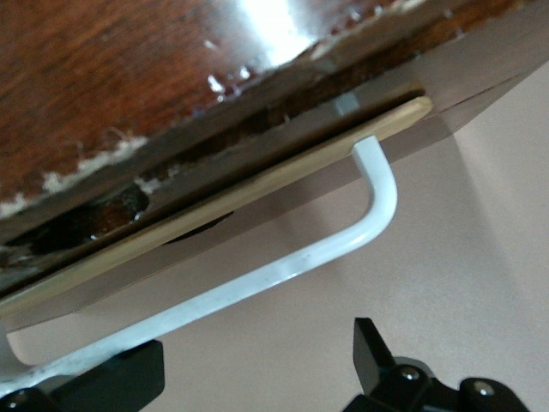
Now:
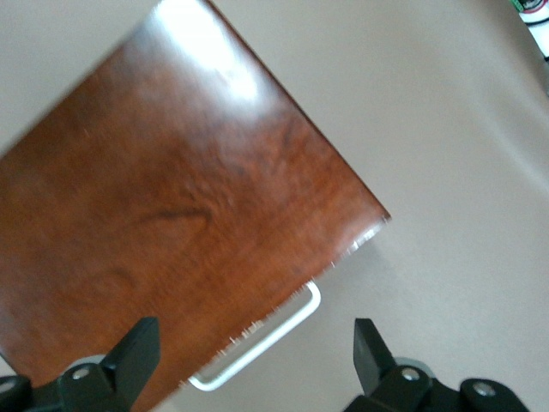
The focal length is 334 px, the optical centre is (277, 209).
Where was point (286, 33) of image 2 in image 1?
out of view
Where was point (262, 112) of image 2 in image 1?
out of view
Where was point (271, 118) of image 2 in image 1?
out of view
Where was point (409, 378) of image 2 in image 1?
on the gripper
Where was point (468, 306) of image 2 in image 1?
out of view
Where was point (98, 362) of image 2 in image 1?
on the gripper
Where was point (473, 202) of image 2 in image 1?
out of view
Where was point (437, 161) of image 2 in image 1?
out of view
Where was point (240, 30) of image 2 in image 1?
out of view
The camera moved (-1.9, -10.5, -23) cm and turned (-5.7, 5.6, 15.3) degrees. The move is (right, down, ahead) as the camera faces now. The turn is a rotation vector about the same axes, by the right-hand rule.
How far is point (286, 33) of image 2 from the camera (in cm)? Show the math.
Match in image 1: out of view, so can't triangulate
Estimated depth ≈ 47.5 cm
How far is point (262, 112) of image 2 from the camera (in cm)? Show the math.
Match in image 1: out of view, so can't triangulate
Estimated depth ≈ 27.3 cm
